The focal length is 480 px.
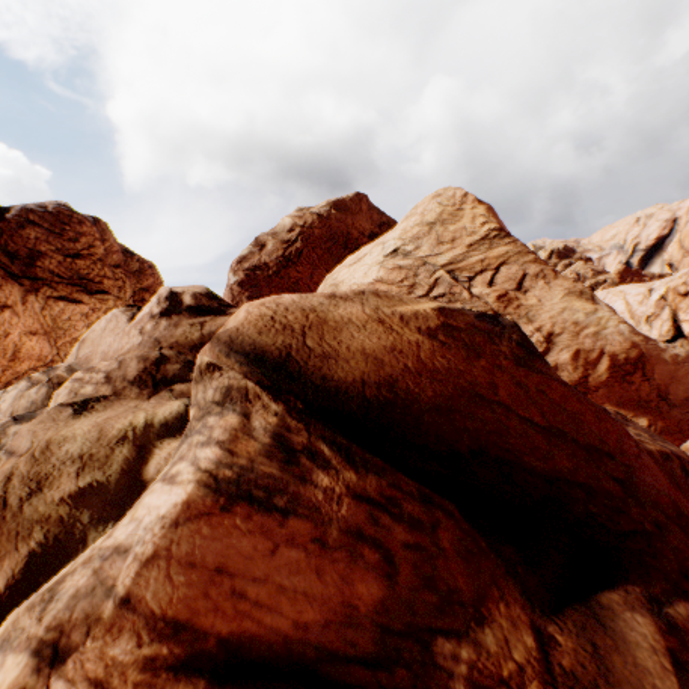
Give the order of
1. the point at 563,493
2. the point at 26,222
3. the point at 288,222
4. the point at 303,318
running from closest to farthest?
the point at 563,493 < the point at 303,318 < the point at 26,222 < the point at 288,222

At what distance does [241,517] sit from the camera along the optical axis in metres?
4.19

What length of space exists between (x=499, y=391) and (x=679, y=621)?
2.80m

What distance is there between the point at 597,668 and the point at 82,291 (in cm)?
3028

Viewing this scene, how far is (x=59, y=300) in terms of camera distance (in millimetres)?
26748

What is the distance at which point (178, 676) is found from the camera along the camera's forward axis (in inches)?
118

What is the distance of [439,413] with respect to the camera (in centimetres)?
547

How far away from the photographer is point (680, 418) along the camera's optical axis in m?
28.9

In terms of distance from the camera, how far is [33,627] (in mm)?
2996

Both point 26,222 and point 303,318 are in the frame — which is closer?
point 303,318

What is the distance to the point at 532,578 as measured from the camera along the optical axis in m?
4.68

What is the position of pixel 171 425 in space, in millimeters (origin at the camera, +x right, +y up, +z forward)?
(-2484, -1176, 6745)

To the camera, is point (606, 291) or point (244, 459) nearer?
point (244, 459)

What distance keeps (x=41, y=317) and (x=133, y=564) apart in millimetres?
27031

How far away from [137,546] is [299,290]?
53.2 metres

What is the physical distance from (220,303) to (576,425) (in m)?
7.33

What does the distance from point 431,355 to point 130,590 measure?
4.09 m

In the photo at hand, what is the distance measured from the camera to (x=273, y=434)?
5.09 m

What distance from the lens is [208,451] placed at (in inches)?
184

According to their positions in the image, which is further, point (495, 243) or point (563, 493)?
point (495, 243)

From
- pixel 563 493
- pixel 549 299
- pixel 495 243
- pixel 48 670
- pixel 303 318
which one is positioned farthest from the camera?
pixel 495 243

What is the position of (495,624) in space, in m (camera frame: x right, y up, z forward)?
(1.40, -2.62, 4.33)

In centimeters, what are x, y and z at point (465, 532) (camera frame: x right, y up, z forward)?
(123, -194, 484)
